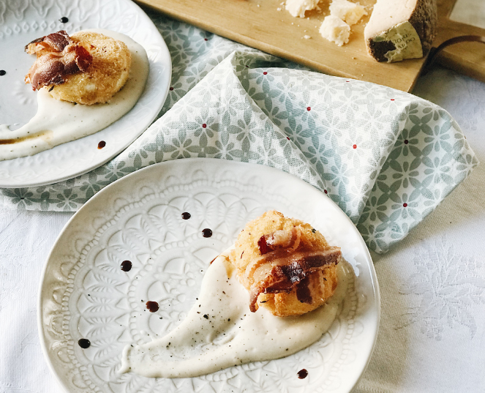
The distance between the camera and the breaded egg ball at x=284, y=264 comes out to 40.1 centimetres.
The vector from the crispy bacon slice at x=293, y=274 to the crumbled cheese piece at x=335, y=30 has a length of 22.3 centimetres.
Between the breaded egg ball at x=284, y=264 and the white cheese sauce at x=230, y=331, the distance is 5.6 centimetres.
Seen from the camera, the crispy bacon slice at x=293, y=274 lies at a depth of 39.8 centimetres.
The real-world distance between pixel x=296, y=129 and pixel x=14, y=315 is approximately 23.6 centimetres.
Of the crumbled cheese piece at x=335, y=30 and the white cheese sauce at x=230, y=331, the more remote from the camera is the crumbled cheese piece.
